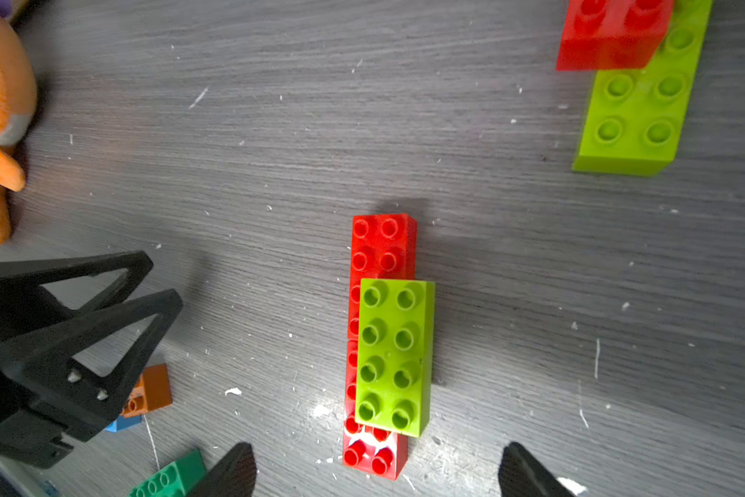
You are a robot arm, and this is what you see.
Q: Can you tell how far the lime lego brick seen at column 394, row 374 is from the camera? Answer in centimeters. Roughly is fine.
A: 13 cm
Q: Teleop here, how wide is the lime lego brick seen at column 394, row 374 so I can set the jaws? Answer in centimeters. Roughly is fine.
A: 3 cm
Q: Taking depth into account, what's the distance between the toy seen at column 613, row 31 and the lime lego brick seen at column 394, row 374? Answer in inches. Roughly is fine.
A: 6 in
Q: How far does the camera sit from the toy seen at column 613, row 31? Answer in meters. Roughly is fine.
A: 0.11 m
